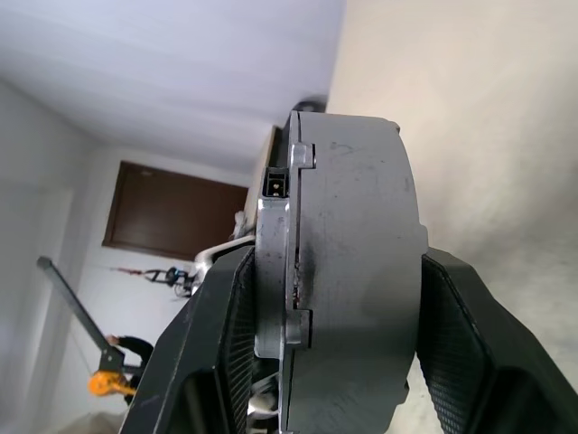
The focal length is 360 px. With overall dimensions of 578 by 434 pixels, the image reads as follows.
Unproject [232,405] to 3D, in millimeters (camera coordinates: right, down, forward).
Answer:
(-10, 34, 64)

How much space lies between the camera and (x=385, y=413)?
8.6 centimetres

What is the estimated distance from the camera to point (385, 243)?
79 mm

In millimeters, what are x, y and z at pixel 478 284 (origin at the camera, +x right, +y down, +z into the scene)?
(39, 14, 72)

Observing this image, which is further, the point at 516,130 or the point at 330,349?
the point at 516,130

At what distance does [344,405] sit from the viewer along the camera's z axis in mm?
85

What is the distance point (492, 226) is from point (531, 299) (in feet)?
0.18

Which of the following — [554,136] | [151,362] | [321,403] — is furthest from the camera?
[554,136]

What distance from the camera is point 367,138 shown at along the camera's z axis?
0.311ft

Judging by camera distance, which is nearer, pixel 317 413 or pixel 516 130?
pixel 317 413

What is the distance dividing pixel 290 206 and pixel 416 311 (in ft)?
0.12

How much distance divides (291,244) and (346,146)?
0.03 m

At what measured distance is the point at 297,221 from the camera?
0.264ft

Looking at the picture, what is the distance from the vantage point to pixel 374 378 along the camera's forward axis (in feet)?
0.27

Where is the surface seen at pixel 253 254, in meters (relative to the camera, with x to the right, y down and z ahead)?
(-0.008, 0.009, 0.090)

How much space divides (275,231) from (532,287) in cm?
14.8

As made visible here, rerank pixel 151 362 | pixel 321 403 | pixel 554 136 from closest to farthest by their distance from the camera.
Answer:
pixel 151 362 < pixel 321 403 < pixel 554 136

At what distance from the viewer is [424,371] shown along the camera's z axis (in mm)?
82

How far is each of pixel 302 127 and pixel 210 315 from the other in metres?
0.06

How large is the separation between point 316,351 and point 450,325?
0.03 metres

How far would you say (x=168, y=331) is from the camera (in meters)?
0.07

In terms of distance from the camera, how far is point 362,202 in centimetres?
8.3
